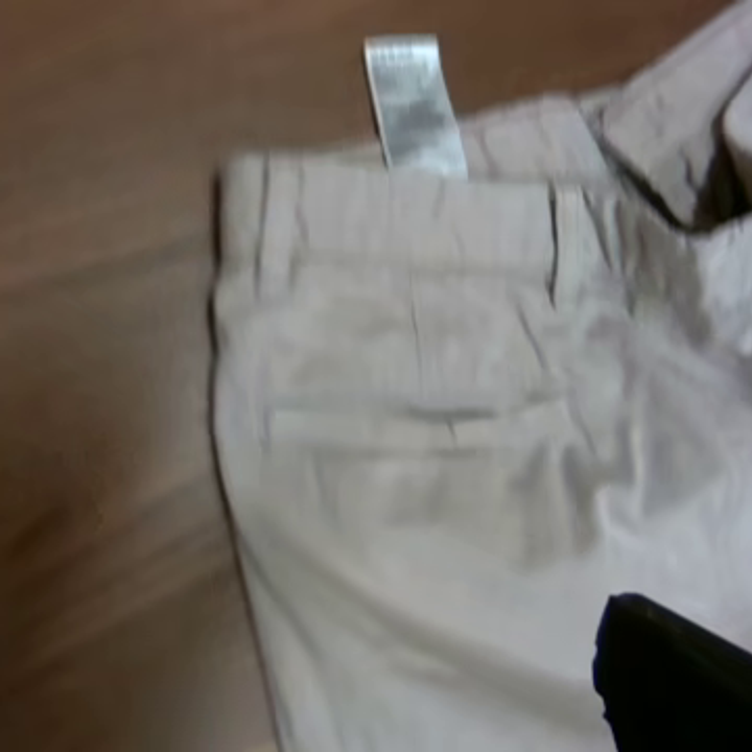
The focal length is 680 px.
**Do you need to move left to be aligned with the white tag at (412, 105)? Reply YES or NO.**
NO

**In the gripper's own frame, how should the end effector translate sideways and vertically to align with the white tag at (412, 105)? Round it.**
You'd move 2in to the right and 2in up.

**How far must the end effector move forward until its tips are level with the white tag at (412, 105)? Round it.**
Still 10in.

